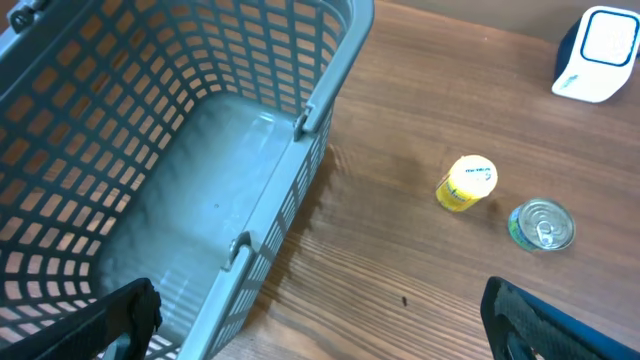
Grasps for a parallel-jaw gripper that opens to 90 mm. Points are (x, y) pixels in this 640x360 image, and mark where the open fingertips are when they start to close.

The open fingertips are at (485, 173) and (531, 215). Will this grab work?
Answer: No

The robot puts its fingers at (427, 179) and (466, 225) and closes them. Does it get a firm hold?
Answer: No

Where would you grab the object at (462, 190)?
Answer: [[445, 163], [490, 202]]

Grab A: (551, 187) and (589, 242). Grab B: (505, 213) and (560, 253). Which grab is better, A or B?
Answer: B

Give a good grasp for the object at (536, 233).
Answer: [[519, 200], [554, 256]]

